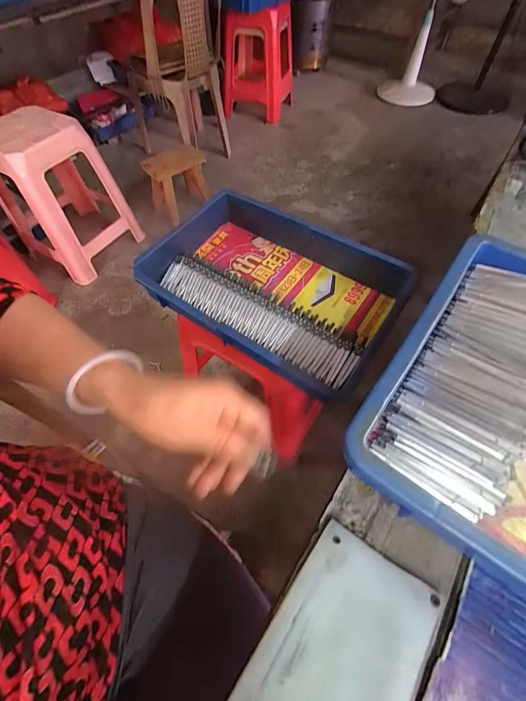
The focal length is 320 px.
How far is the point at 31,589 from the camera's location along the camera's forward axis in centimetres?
23.2

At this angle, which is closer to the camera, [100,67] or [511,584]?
[511,584]

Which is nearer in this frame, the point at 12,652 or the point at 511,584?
the point at 12,652

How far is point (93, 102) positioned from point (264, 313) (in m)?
1.743

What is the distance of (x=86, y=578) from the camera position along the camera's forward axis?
282 millimetres

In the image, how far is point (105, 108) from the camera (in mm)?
1524

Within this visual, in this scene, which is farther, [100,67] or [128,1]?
[100,67]

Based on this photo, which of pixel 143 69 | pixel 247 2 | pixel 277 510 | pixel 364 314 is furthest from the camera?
pixel 247 2

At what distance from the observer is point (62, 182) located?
1.246 meters

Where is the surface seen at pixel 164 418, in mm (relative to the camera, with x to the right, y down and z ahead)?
(-76, 53, 244)

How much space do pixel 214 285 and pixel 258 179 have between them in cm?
132.3

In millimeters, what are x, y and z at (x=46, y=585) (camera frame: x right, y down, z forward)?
(-174, 188, 251)

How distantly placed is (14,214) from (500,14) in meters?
2.770

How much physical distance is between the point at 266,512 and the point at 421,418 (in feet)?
2.118

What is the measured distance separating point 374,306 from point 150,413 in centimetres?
47.4

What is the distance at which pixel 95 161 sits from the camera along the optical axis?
1.051 meters

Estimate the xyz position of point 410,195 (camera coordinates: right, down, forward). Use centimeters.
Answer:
(65.9, -69.2, 143.6)

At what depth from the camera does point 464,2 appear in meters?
1.787

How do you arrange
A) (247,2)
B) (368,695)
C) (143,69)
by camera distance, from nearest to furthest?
(368,695) → (143,69) → (247,2)

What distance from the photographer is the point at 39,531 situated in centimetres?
27.0

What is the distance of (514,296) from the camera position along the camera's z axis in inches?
12.13

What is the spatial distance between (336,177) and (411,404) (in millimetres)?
1592

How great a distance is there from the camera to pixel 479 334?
29.4 cm
